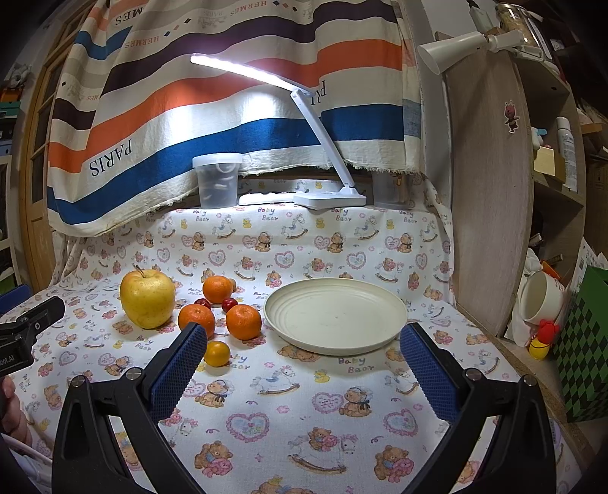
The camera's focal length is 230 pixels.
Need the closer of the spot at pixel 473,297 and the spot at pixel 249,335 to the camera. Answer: the spot at pixel 249,335
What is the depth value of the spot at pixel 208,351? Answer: around 21.0 cm
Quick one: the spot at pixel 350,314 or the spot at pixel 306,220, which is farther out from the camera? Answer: the spot at pixel 306,220
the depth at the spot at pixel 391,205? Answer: around 42.3 cm
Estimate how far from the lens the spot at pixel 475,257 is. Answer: around 31.7 cm
